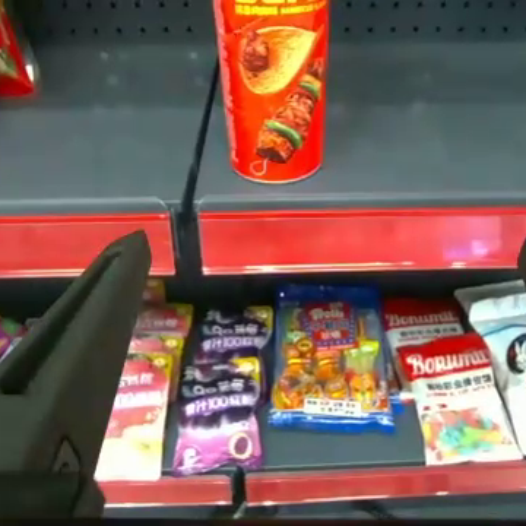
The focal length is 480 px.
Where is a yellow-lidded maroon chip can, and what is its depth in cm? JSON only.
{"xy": [271, 29], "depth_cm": 25.6}
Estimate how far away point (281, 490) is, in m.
0.599
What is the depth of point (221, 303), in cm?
75.3
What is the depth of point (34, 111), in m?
0.401
